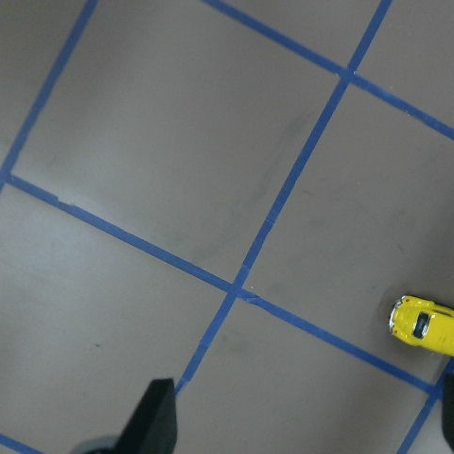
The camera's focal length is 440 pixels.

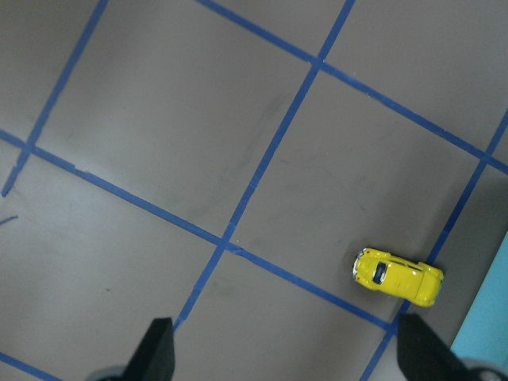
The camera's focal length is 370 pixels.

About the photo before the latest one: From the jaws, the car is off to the right as seen in the photo.
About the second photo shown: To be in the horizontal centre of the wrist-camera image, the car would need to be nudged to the left.
